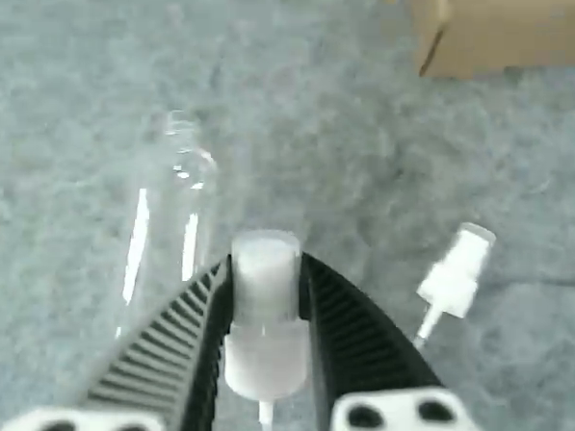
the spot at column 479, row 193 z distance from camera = 24.8 cm
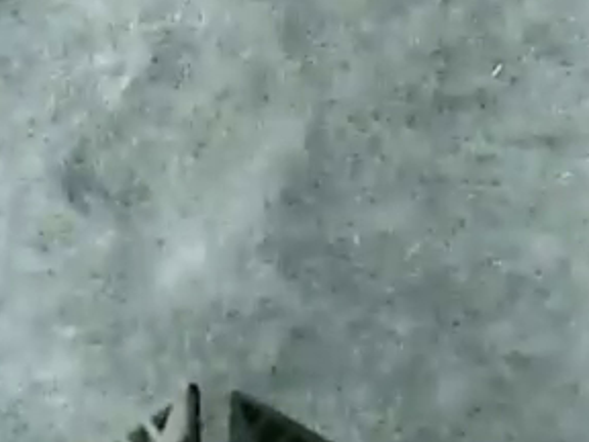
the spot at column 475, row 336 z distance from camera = 14.2 cm
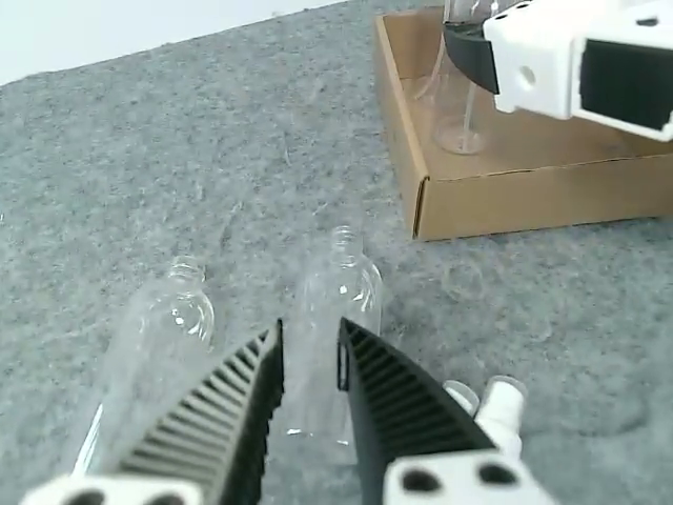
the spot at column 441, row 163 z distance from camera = 35.0 cm
